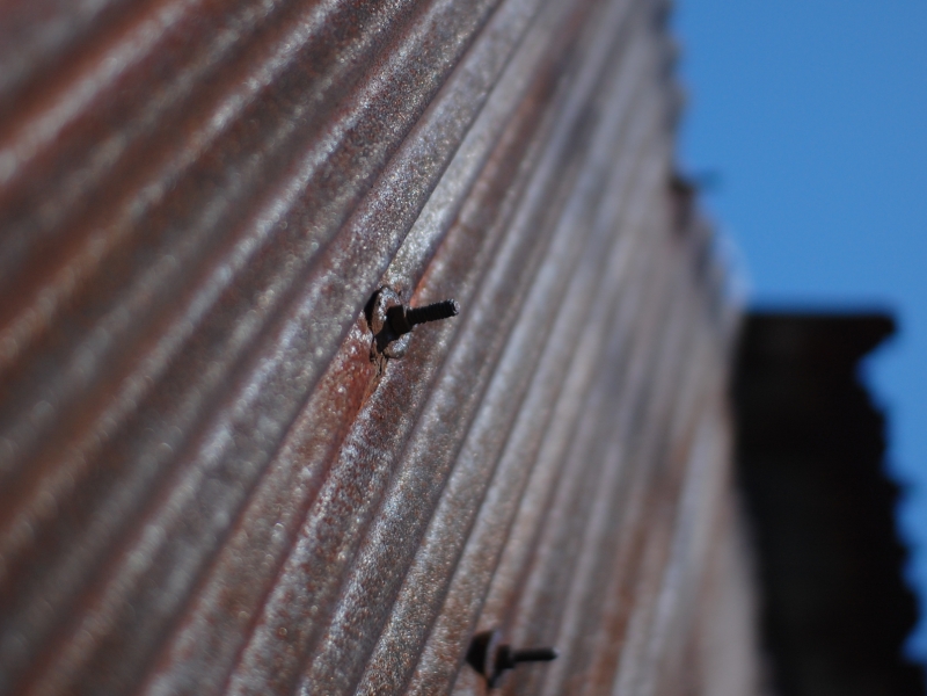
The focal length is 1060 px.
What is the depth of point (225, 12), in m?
0.323
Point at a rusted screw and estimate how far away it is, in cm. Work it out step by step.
Location: (399, 320)
Edges: (371, 331), (455, 302)
Size in pixels = √((455 − 371)² + (331 − 302)²) = 89 px
Actual size ≈ 3.2 cm
Distance = focal length × actual size / size in pixels = 1060 × 3.2 / 89 = 38.1 cm
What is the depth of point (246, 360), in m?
0.310
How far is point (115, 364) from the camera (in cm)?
27.6
